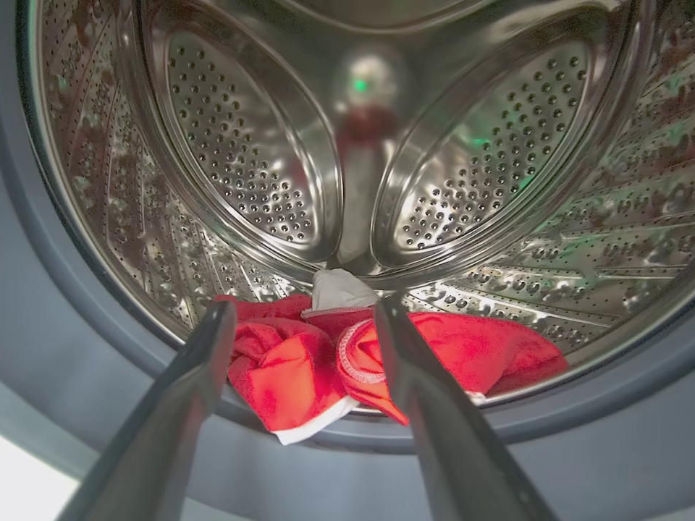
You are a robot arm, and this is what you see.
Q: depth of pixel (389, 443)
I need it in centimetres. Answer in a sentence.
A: Pixel (389, 443) sits 21.9 centimetres from the camera.
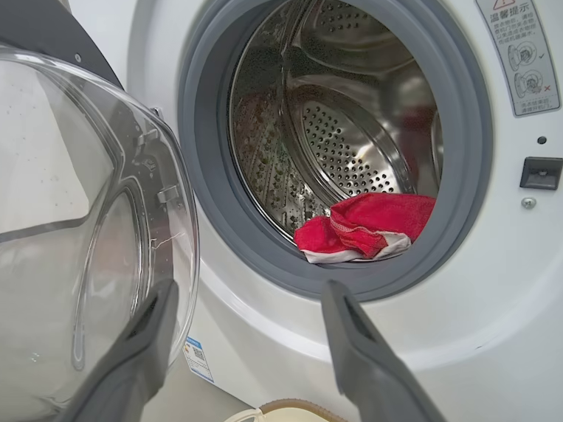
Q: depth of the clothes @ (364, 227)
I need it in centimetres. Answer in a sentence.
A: The clothes @ (364, 227) sits 44.5 centimetres from the camera.
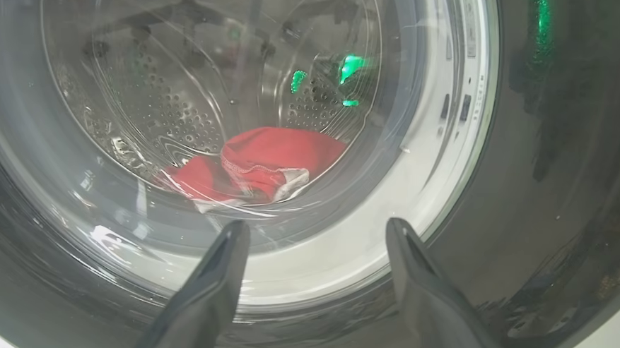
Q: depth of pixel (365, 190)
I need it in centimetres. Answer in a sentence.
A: Pixel (365, 190) sits 30.8 centimetres from the camera.
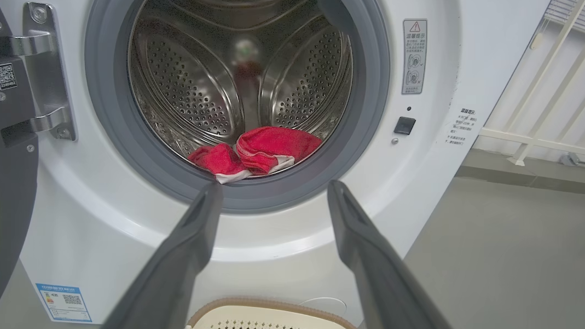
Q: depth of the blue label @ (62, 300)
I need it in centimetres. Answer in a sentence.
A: The blue label @ (62, 300) sits 39.8 centimetres from the camera.
